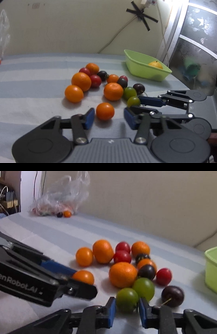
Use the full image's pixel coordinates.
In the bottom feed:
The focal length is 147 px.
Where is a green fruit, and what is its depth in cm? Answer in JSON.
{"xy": [126, 299], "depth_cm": 14.6}
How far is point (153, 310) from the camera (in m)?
0.11
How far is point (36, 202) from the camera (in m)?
0.49
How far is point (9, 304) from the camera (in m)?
0.14
